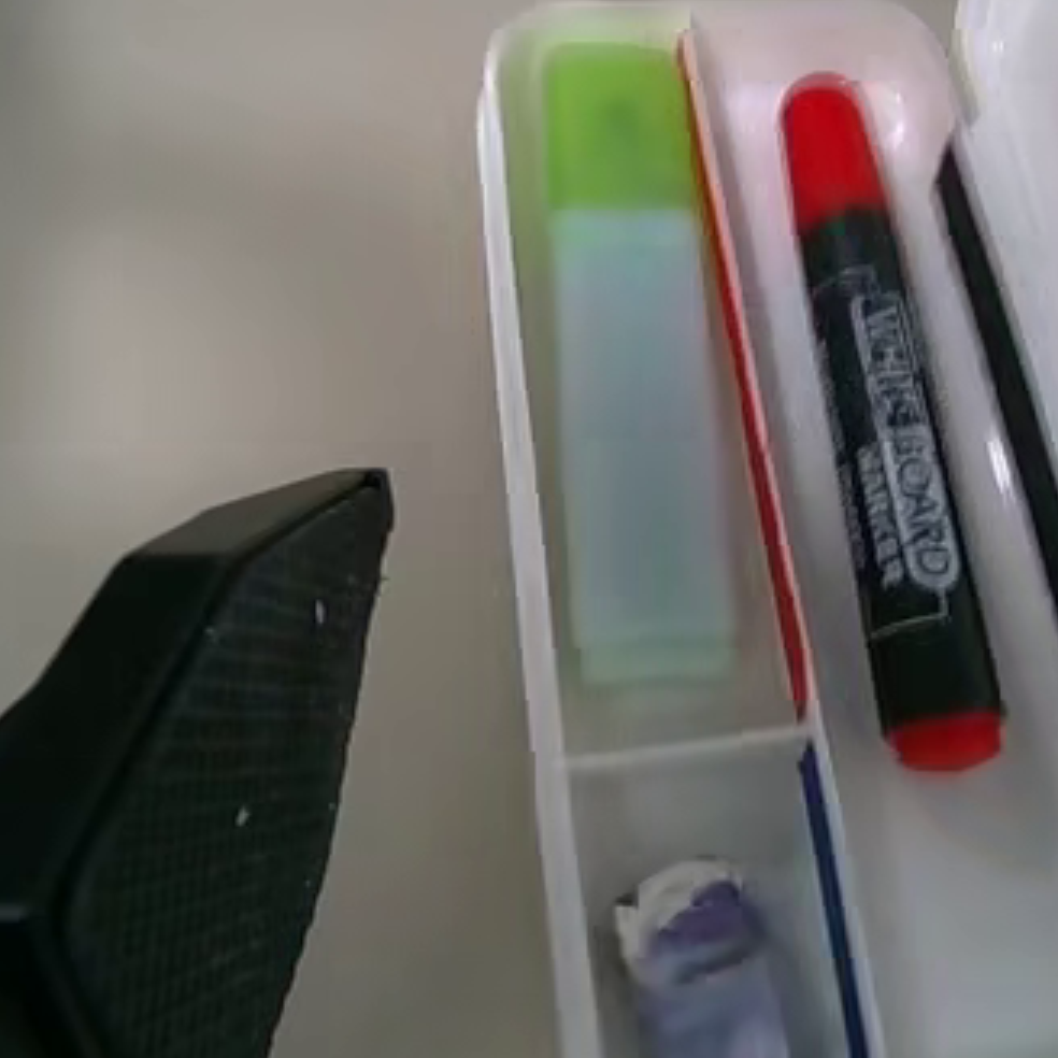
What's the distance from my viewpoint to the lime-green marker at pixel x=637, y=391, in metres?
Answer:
approx. 0.217 m
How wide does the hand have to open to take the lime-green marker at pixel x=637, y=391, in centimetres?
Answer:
approx. 2.6 cm
